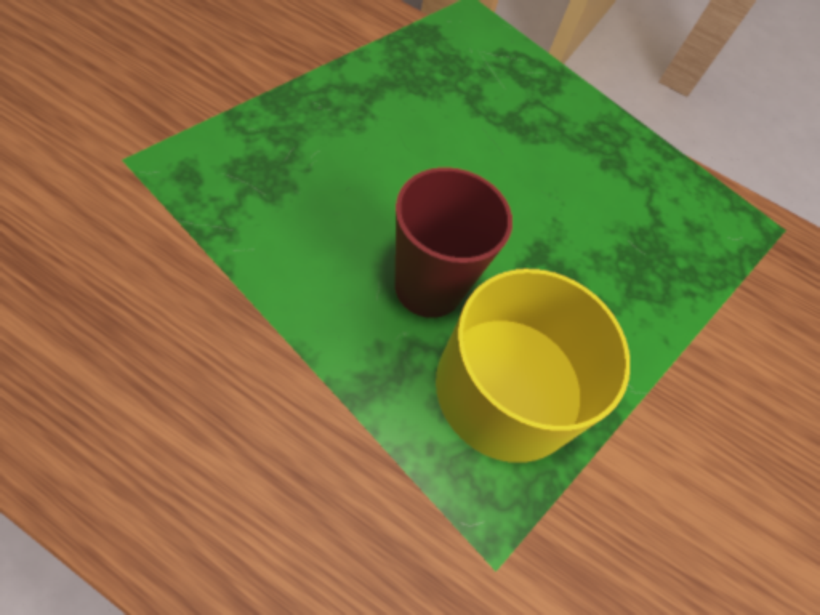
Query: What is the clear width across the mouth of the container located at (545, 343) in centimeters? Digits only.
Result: 9.6
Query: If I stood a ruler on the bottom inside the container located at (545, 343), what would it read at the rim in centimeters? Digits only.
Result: 6.3
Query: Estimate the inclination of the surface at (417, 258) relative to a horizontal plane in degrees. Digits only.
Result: 83
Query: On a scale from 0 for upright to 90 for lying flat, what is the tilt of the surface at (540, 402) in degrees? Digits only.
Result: 90
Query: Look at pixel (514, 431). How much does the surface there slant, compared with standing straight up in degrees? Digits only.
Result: 0
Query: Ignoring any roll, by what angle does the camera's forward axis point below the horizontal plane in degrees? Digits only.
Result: 60
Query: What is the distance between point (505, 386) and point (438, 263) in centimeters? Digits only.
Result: 10.4
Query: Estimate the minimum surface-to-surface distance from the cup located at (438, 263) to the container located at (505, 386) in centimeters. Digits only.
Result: 0.8
